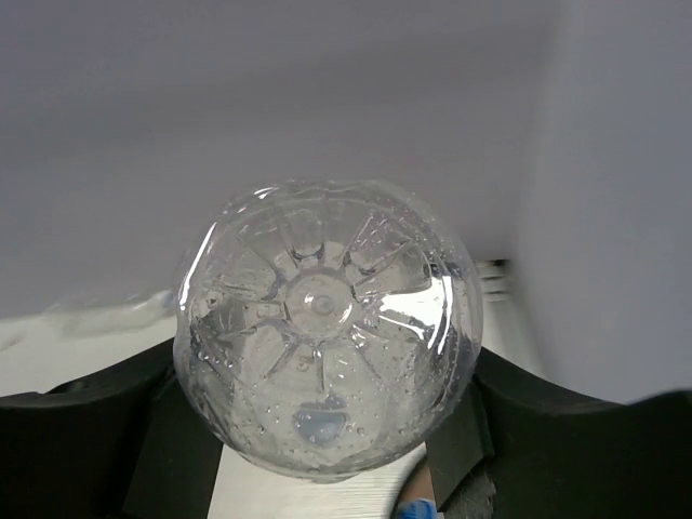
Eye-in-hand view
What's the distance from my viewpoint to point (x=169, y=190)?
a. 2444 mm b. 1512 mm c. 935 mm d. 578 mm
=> d.
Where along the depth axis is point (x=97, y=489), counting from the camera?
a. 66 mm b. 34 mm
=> a.
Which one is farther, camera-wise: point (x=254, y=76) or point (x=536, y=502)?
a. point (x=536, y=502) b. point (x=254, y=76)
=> b.
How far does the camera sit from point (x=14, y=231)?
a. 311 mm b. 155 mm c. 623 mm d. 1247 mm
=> c.
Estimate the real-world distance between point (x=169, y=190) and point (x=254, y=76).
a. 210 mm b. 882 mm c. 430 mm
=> a.
